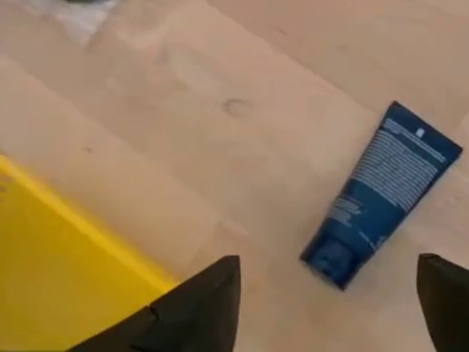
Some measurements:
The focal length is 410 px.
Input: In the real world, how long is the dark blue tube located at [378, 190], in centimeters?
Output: About 10 centimeters
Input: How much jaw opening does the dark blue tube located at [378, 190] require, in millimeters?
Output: About 35 millimeters
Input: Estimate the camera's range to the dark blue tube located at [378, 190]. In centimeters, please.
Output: About 21 centimeters
